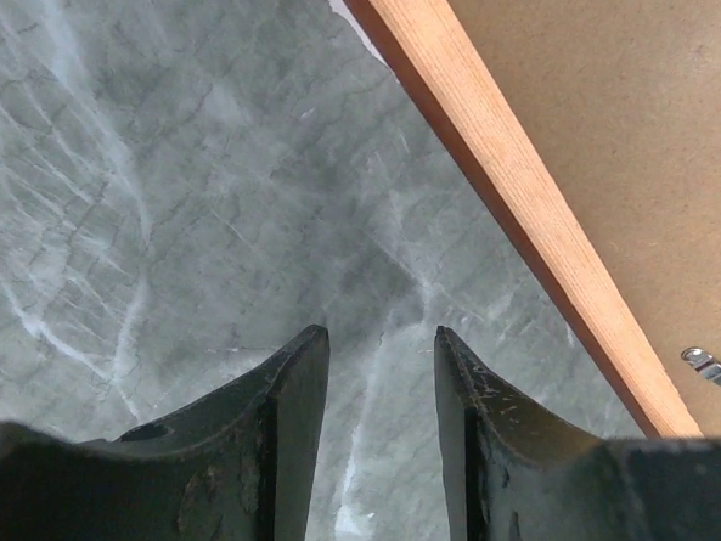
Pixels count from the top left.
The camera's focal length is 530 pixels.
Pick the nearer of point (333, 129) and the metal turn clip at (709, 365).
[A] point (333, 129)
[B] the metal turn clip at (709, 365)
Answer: A
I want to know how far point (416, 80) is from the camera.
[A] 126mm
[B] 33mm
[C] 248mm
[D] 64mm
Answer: A
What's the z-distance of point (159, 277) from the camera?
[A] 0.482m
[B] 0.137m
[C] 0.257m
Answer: B
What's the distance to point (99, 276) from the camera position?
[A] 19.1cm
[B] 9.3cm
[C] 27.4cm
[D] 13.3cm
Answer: D
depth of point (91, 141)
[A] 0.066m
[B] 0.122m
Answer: B
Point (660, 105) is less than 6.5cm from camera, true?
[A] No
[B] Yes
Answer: A
